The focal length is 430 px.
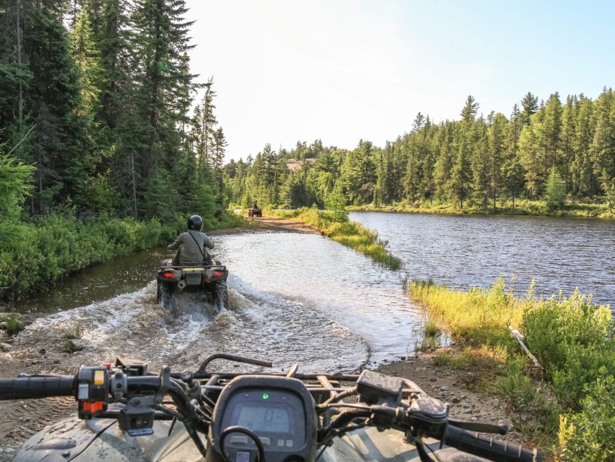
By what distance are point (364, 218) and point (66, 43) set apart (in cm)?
5532

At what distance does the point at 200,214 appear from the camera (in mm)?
37938

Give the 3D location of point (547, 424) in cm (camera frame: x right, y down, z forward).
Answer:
(288, 231, 518)

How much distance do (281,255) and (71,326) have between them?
15.5 meters

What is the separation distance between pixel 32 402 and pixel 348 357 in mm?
5246

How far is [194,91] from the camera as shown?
3747 cm

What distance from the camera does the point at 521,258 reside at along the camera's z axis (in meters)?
25.6

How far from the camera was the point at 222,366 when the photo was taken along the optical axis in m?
7.65

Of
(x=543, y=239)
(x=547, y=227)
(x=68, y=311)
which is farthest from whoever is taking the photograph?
(x=547, y=227)

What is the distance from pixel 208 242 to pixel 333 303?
4.51m

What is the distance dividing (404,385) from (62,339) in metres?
8.16

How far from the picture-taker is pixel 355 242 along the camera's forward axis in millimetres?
29672

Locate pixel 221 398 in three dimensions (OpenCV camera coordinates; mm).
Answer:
(-363, 705, 1822)

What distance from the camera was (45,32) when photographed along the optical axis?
20.6 metres

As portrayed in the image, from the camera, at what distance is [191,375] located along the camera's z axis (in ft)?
6.34

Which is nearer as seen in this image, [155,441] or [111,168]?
[155,441]

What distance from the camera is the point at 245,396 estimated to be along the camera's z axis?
1.84m

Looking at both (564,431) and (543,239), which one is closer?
(564,431)

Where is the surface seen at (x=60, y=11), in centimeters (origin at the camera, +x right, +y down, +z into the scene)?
(-1303, -1160, 2284)

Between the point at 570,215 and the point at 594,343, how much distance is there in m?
77.5

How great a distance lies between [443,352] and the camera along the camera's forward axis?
27.4ft

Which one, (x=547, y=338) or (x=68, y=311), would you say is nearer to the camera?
(x=547, y=338)

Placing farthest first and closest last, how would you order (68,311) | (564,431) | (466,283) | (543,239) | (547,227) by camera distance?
1. (547,227)
2. (543,239)
3. (466,283)
4. (68,311)
5. (564,431)
